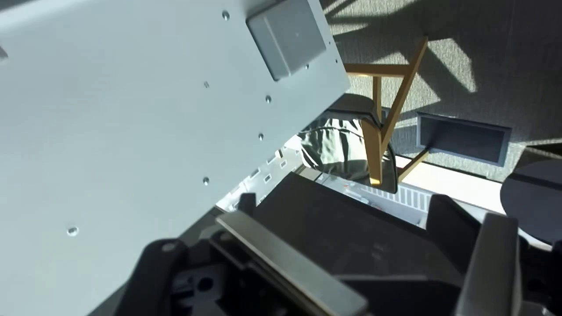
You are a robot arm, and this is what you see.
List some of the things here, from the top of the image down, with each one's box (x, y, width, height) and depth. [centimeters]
1. wooden armchair: [344, 36, 85, 150], 138.4 cm
2. round black table: [500, 160, 62, 84], 144.3 cm

